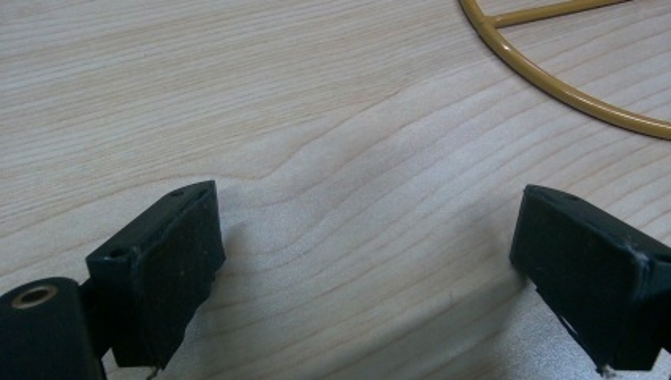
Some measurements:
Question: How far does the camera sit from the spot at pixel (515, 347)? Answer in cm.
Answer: 9.2cm

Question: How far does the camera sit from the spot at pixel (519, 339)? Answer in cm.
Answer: 9.3cm

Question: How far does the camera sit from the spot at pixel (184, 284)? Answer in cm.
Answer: 6.6cm

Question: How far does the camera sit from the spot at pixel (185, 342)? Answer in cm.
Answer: 9.2cm

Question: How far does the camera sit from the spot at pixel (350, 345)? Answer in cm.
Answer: 9.2cm

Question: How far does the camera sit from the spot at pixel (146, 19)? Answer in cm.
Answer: 14.5cm

